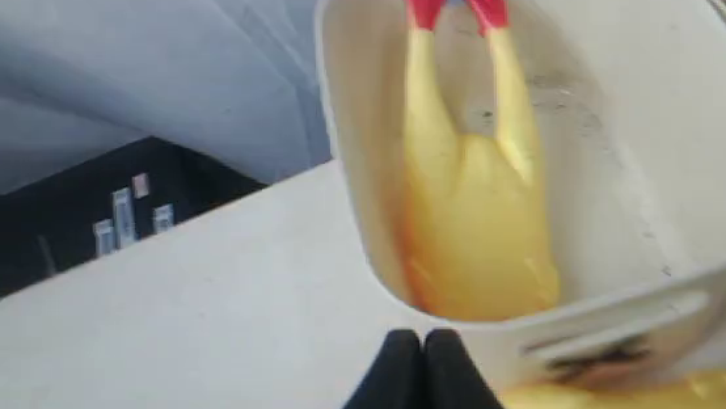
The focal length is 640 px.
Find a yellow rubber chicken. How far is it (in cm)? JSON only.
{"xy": [478, 258], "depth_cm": 33.7}
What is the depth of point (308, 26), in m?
0.56
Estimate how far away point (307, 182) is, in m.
0.47
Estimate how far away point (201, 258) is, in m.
0.45
